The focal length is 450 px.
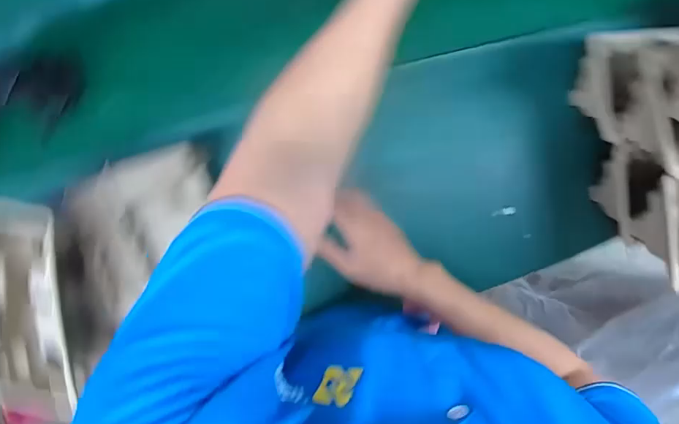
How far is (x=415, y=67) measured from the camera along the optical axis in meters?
0.627

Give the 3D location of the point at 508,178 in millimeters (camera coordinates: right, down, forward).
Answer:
(241, -45, 612)

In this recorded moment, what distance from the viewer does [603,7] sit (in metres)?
0.631

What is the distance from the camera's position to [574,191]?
1.959 ft

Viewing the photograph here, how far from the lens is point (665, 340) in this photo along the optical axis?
24.05 inches

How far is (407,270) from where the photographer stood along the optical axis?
44.4cm

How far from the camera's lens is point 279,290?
0.232 meters

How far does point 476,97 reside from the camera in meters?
0.613

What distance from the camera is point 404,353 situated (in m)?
0.270

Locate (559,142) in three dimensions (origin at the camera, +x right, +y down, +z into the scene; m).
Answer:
(0.322, -0.097, 0.597)

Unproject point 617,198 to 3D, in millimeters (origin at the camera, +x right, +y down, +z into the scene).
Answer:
(365, -7, 515)

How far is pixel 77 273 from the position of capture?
1.604 ft

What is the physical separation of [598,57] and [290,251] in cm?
47.3
